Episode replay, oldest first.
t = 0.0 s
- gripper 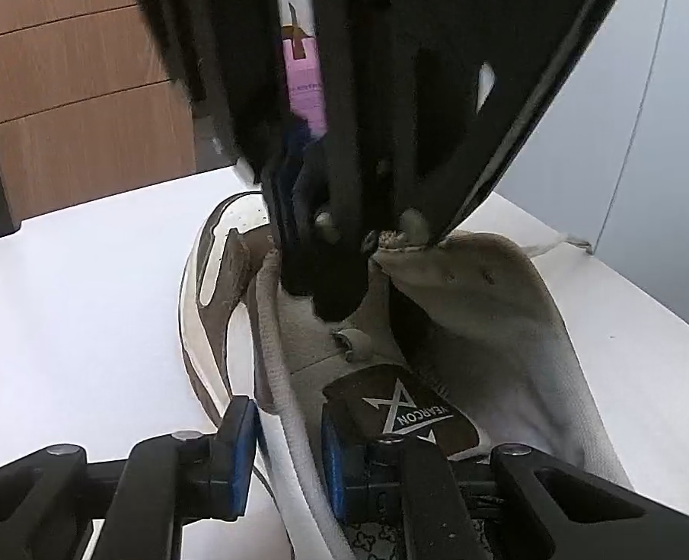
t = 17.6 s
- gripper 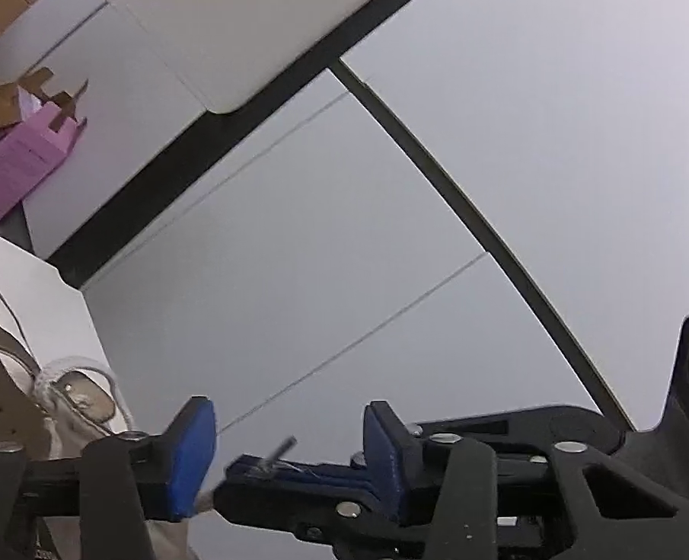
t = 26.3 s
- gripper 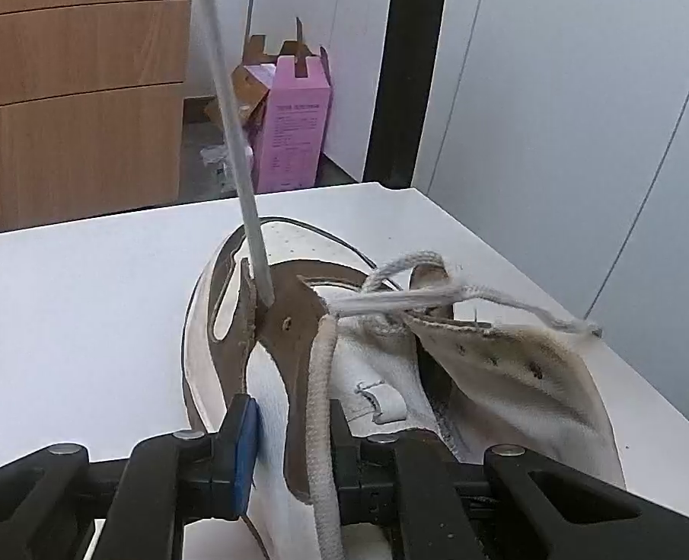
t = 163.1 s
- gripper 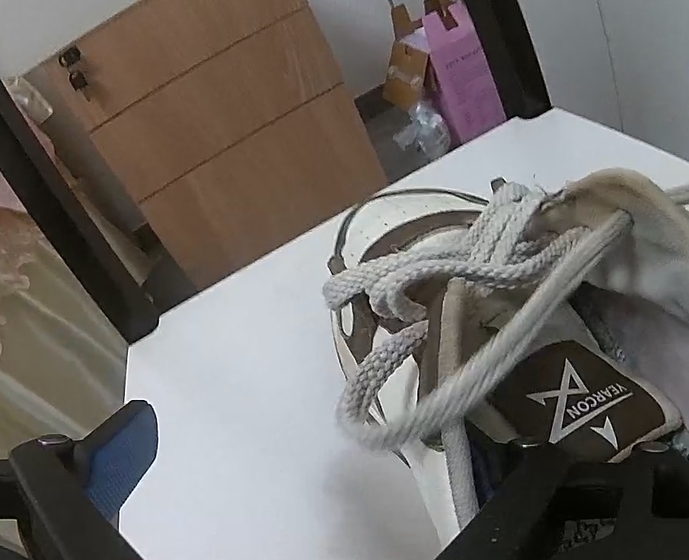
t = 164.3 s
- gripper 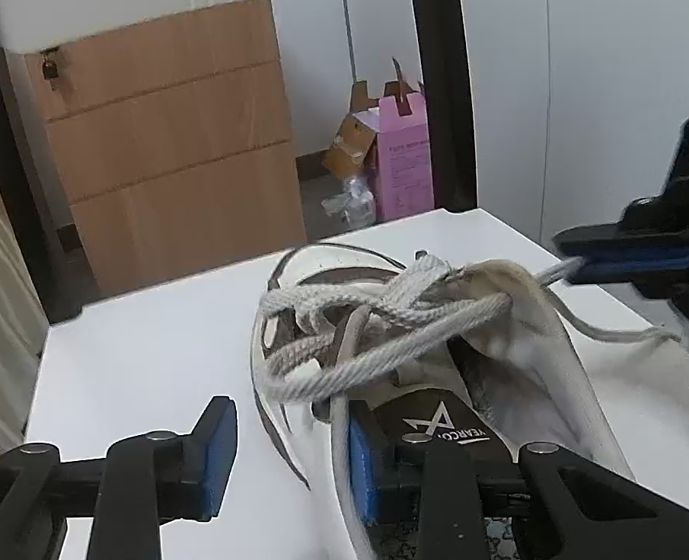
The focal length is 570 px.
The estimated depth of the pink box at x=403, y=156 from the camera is 1094 millimetres.
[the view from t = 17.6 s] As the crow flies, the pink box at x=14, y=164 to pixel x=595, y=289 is 998 millimetres.
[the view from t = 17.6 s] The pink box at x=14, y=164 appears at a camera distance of 936 millimetres.
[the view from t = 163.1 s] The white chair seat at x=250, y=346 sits 310 millimetres from the camera.
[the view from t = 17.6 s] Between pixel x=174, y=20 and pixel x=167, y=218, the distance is 579 millimetres.
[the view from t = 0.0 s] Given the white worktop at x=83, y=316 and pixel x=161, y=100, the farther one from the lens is pixel x=161, y=100.
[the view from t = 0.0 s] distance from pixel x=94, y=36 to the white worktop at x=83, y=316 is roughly 733 millimetres
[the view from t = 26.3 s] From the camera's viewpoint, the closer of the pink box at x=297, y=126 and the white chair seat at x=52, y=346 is the white chair seat.
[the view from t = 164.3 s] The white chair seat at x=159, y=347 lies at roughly 333 millimetres from the camera.
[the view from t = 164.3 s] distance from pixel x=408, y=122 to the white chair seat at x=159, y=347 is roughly 841 millimetres
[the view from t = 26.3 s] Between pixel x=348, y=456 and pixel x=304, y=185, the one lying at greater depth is pixel x=304, y=185.
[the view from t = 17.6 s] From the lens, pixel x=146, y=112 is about 996 millimetres away.
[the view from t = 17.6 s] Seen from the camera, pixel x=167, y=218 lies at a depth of 892 millimetres.
